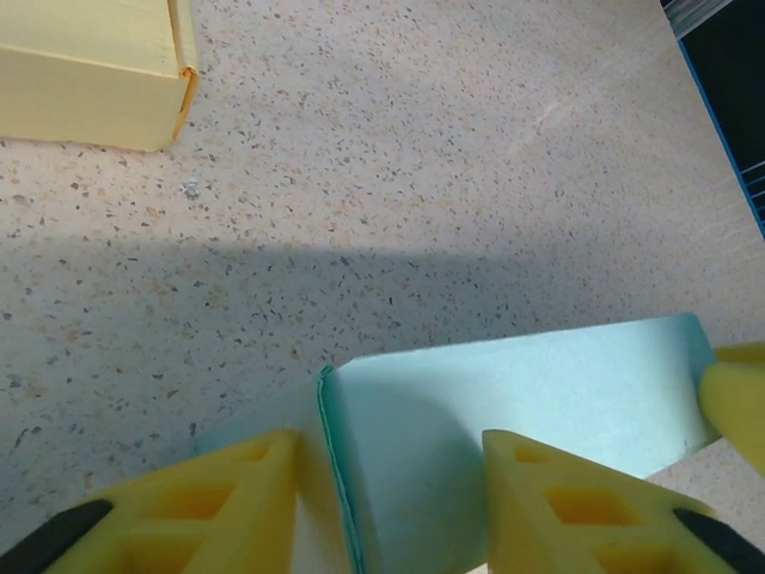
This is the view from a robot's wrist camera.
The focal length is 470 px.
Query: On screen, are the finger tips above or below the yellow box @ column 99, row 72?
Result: Below.
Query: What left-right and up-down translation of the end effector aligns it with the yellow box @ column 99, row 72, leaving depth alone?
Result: 0.092 meters to the left and 0.067 meters up.
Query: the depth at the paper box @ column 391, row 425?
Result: ~0.088 meters.
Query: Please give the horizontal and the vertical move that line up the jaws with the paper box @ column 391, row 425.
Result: 0.000 meters to the right and 0.009 meters up.
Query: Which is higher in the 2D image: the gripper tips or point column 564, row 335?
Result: Point column 564, row 335.
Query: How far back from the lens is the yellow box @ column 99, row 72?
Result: ~0.145 meters.
